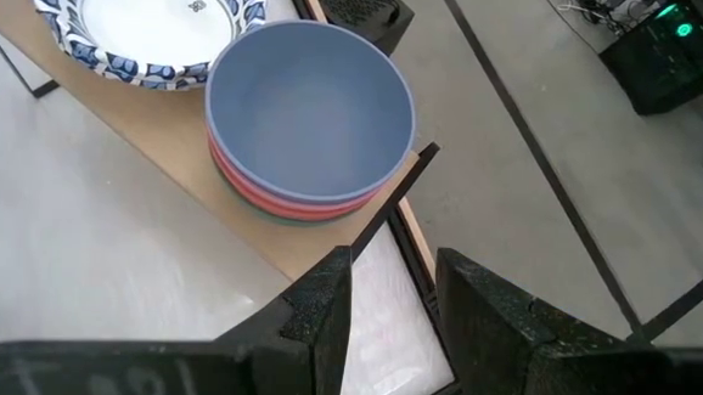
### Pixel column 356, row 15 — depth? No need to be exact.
Roughly 1.05 meters.

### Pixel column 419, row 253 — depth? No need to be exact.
Roughly 0.55 meters.

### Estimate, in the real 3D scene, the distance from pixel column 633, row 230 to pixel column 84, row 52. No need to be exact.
Roughly 2.30 meters.

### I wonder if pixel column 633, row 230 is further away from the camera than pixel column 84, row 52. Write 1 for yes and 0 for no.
1

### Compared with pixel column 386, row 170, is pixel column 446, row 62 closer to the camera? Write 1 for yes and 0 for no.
0

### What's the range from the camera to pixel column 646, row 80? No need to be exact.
Roughly 2.21 meters.

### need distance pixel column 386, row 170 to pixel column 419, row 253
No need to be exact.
Roughly 0.30 meters.

